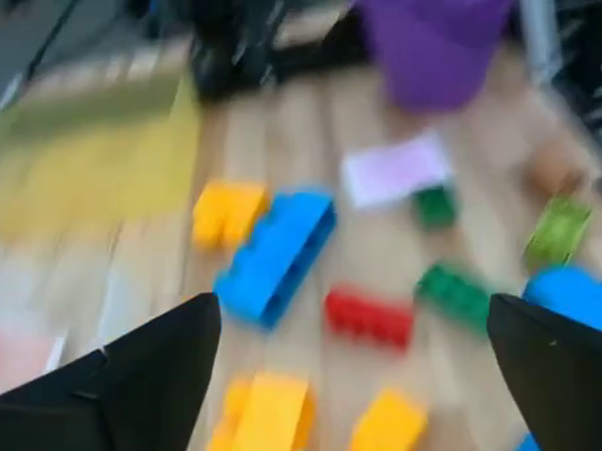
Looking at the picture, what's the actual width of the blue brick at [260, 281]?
In reality, the blue brick at [260, 281] is 58mm wide.

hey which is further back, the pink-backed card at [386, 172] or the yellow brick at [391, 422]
Depth comparison of the pink-backed card at [386, 172] and the yellow brick at [391, 422]: the farther is the pink-backed card.

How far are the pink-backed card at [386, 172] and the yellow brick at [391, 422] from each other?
The actual distance between the pink-backed card at [386, 172] and the yellow brick at [391, 422] is close to 230mm.

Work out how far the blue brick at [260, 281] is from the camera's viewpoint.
The camera sees the blue brick at [260, 281] at a depth of 339mm.

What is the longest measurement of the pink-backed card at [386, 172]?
Along its longest axis, the pink-backed card at [386, 172] measures 100mm.

